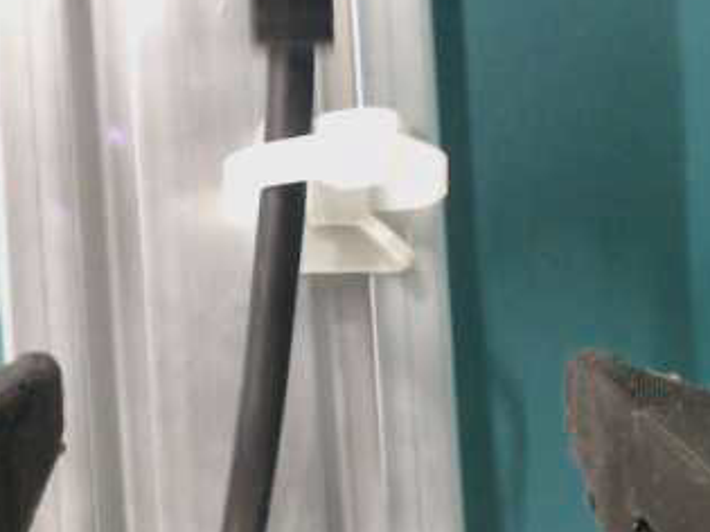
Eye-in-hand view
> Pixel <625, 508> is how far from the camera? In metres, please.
About 0.133m
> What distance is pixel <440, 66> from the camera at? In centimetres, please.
About 23.1cm
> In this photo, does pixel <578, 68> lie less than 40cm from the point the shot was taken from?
Yep
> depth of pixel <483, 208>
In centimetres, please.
About 23.0cm
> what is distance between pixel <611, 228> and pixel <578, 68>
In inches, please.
About 1.0in
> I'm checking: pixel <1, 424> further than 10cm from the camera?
Yep
